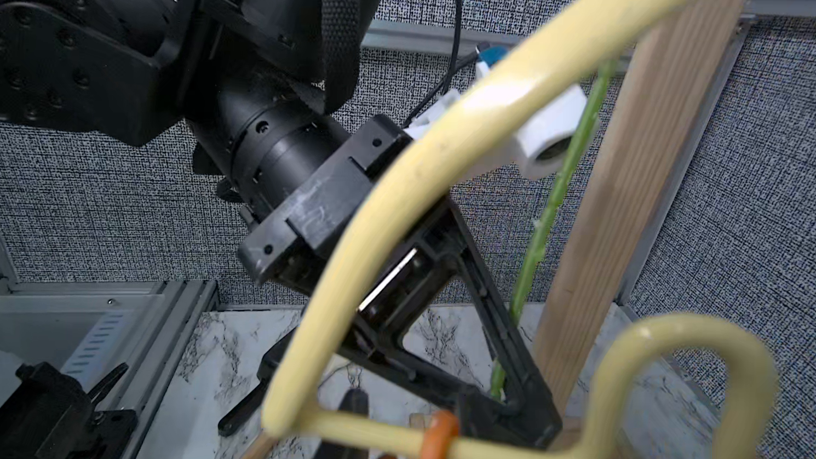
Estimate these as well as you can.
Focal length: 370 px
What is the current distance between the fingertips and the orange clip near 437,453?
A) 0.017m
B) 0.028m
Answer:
B)
